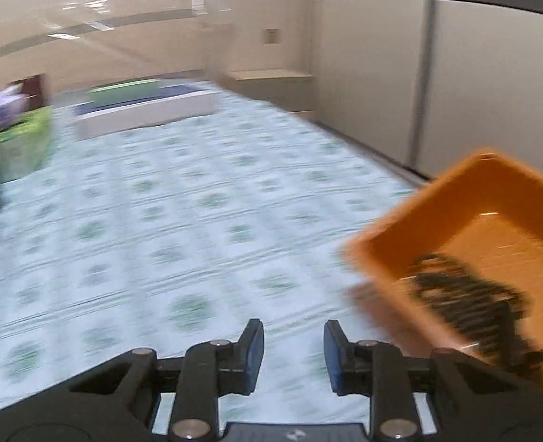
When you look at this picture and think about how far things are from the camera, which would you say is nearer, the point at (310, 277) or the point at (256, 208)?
point at (310, 277)
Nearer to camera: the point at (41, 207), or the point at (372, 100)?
point at (41, 207)
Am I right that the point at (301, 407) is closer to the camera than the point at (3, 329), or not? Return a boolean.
true
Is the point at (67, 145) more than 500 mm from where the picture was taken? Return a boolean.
true
